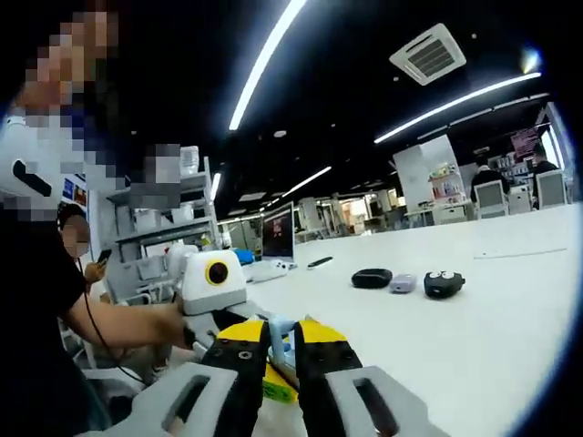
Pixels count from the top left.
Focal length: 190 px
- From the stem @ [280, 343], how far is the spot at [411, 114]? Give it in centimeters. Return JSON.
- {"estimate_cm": 408.8}
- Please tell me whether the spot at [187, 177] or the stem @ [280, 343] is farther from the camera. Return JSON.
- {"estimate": "spot at [187, 177]"}
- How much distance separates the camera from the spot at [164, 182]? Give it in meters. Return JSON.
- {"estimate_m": 1.977}
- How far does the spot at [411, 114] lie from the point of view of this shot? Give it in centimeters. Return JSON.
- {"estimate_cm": 252.2}
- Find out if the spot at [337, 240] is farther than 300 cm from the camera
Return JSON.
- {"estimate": false}
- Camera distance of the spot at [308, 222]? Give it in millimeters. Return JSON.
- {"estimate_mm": 5701}
